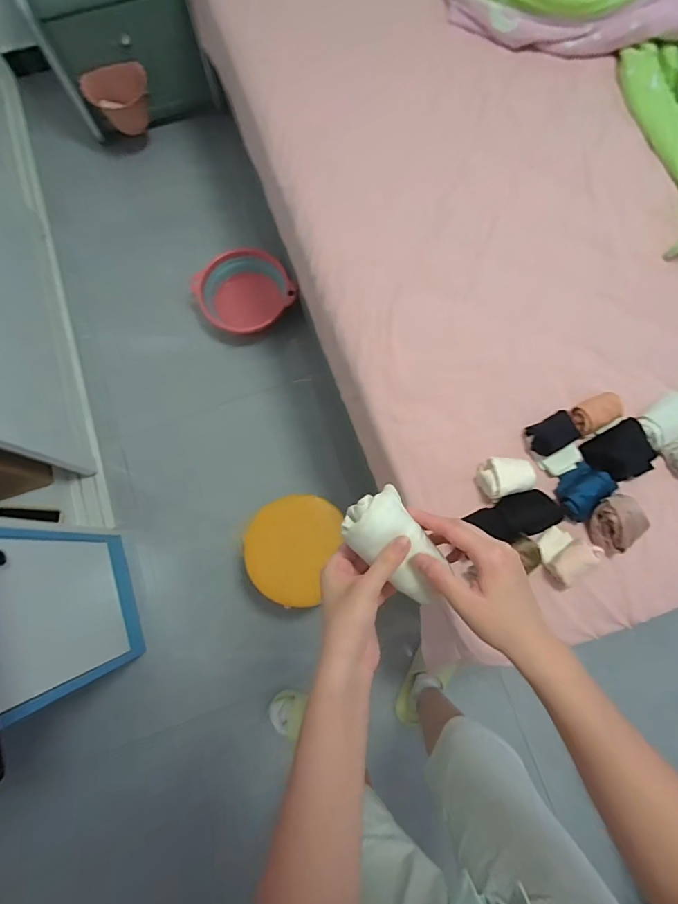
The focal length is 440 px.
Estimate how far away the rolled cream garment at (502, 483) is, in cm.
68.7
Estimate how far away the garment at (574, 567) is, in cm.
64.9
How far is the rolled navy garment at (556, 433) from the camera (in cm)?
70.5
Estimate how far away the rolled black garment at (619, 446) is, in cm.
68.9
